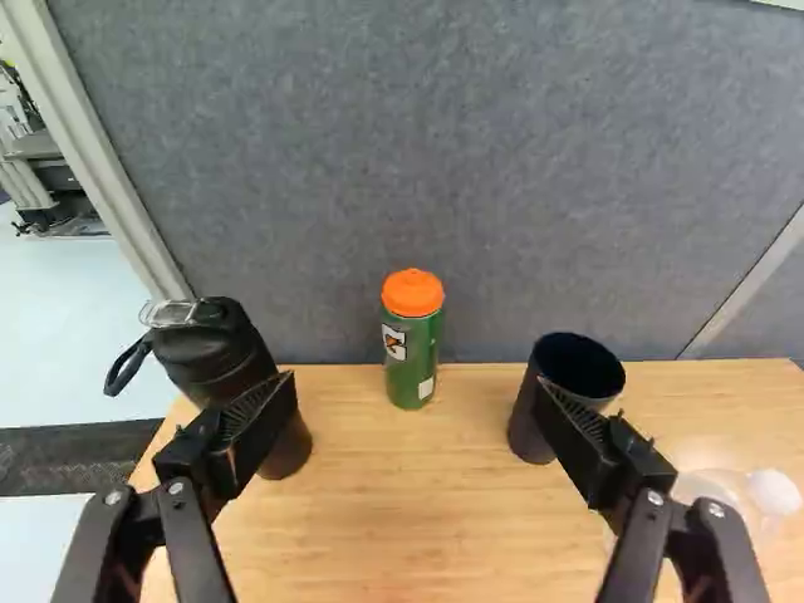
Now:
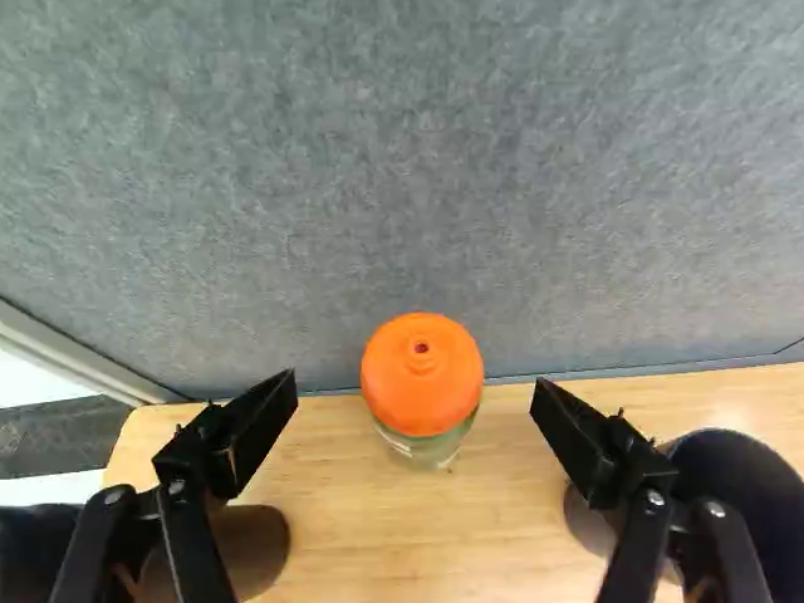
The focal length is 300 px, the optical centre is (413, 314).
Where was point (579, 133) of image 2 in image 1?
[483, 192]
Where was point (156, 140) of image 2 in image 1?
[309, 181]
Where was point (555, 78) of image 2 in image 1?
[469, 170]
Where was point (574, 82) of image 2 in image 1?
[476, 171]
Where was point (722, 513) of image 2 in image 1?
on the gripper
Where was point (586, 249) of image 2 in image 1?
[501, 253]
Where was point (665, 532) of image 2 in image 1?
on the gripper
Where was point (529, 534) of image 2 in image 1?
[482, 449]
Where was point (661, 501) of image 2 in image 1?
on the gripper
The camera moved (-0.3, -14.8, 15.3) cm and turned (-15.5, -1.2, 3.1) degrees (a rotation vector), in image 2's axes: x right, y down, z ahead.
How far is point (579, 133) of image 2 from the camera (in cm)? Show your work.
In image 1: (483, 192)
Lens distortion: small
With the camera's turn undone = (483, 192) rotated by (15.5, 1.2, -3.1) degrees = (492, 77)
Shift in x = 492 − 579 = -87 px
Pixels from centre = 492 − 413 = 79 px
Depth = (focal length × move right − pixels from centre × move ahead) ÷ shift = (300 × (-0.3) − 79 × 15.3) ÷ (-87) = (-90 − 1208.7) ÷ (-87) = -1298.7 ÷ (-87) = 14.9 cm
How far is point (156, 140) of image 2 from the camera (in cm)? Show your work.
In image 1: (309, 181)
Lens distortion: small
With the camera's turn undone = (309, 181) rotated by (15.5, 1.2, -3.1) degrees = (288, 77)
Shift in x = 288 − 156 = 132 px
Pixels from centre = 288 − 413 = -125 px
Depth = (focal length × move right − pixels from centre × move ahead) ÷ shift = (300 × (-0.3) − (-125) × 15.3) ÷ 132 = (-90 − (-1912.5)) ÷ 132 = 1822.5 ÷ 132 = 13.8 cm
